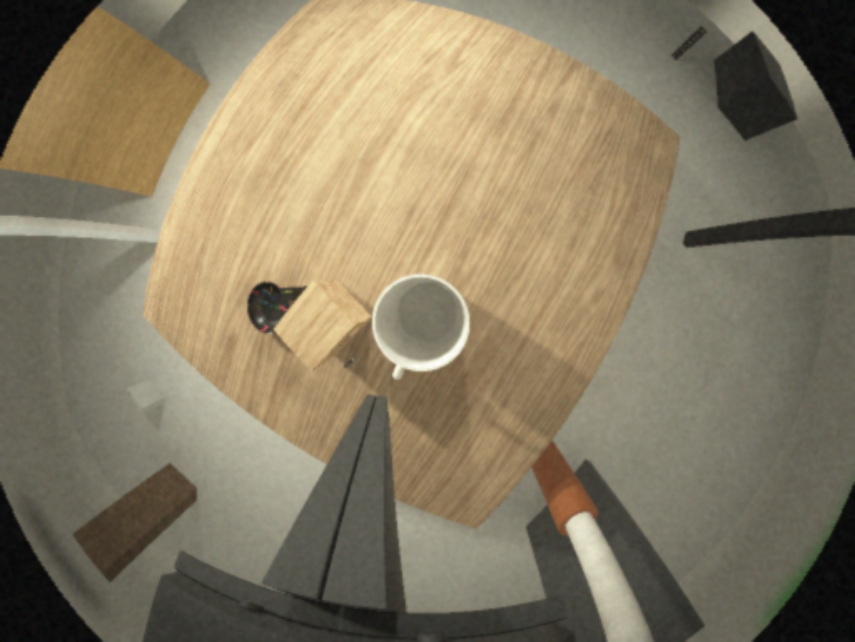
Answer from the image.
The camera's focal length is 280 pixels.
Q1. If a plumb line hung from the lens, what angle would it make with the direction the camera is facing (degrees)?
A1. Roughly 8 degrees.

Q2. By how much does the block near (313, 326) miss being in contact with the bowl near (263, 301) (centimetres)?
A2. Roughly 1.9 centimetres.

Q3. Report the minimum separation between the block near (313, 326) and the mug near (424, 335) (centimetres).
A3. Roughly 3.2 centimetres.

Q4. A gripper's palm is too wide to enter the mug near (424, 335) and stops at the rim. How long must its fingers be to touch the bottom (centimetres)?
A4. Roughly 11.8 centimetres.

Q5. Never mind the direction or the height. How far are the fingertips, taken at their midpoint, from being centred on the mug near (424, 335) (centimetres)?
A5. Roughly 0.3 centimetres.

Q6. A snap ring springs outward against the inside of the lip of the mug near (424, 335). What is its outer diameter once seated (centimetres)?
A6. Roughly 9.1 centimetres.

